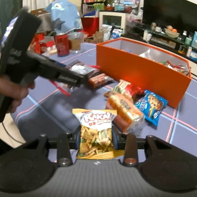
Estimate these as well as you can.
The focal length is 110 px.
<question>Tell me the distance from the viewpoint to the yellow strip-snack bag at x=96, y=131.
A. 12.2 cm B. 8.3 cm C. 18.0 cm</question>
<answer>A</answer>
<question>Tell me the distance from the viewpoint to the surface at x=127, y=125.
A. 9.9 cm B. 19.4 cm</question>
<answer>B</answer>
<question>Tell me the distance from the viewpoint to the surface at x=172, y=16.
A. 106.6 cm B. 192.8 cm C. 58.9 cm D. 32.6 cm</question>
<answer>A</answer>
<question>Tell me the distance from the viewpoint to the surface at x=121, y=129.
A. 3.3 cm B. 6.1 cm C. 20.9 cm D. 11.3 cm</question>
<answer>C</answer>
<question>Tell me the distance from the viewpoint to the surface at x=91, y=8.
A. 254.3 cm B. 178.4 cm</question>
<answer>B</answer>
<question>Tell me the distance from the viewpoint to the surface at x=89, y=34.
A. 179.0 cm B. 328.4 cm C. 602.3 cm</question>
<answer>A</answer>
